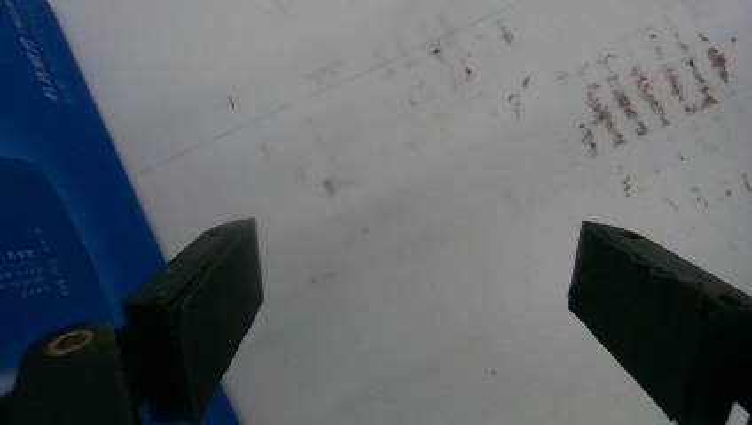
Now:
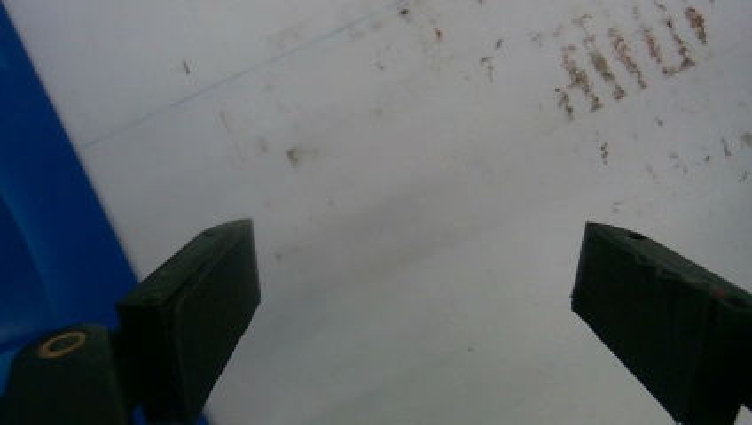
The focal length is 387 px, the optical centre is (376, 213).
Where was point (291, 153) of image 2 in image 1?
[328, 182]
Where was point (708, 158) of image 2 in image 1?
[729, 192]
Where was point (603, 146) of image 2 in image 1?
[626, 179]
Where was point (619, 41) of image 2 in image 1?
[643, 80]
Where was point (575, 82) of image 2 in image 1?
[599, 118]
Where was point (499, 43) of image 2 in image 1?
[526, 81]
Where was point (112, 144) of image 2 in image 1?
[162, 172]
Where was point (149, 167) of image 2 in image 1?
[196, 193]
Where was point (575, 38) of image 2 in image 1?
[599, 76]
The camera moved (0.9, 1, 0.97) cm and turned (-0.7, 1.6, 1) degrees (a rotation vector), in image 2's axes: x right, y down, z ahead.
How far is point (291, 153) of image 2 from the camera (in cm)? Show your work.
Match in image 1: (328, 182)
Lens distortion: small
Without the rotation = (328, 182) rotated by (0.7, -1.6, -1) degrees = (316, 178)
Shift in x = 316 - 291 = 25 px
Pixels from centre = 316 - 376 = -60 px
Depth = (focal length × move right - pixels from centre × move ahead) / shift = (387 × 0.9 - (-60) × 0.97) / 25 = (348.3 - (-58.2)) / 25 = 406.5 / 25 = 16.3 cm
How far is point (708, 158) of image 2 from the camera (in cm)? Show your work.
Match in image 1: (729, 192)
Lens distortion: small
Without the rotation = (729, 192) rotated by (0.7, -1.6, -1) degrees = (710, 182)
Shift in y = 182 - 158 = 24 px
Pixels from centre = 182 - 213 = -31 px
Depth = (focal length × move down - pixels from centre × move ahead) / shift = (387 × 1 - (-31) × 0.97) / 24 = (387 - (-30.07)) / 24 = 417.07 / 24 = 17.4 cm
